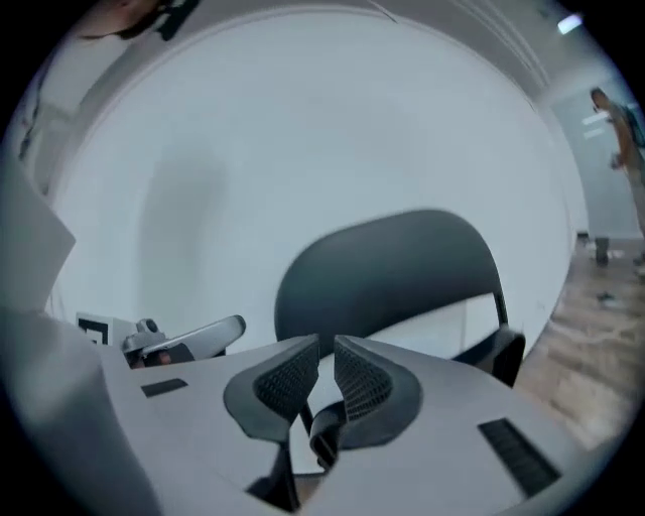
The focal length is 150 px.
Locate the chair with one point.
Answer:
(403, 267)

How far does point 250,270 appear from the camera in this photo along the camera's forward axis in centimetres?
26.7

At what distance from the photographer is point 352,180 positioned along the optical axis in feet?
0.884

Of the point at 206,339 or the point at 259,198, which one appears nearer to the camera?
the point at 206,339

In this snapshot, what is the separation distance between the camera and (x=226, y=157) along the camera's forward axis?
25.0cm

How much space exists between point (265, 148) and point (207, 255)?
0.244m

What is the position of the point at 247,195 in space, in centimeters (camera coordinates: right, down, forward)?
(-14.6, -11.9, 25.9)

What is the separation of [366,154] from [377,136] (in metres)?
0.060

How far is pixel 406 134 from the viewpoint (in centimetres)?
27.1

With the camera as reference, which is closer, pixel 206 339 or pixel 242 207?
pixel 206 339

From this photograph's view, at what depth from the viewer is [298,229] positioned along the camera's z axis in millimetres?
269

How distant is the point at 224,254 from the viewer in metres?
0.263

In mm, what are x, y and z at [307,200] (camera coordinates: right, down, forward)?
(-30, -106, 267)

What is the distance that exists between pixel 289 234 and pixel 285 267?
0.199 feet

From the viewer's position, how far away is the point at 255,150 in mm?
254

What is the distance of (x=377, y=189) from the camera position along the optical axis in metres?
0.274

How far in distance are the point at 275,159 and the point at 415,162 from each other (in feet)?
0.980
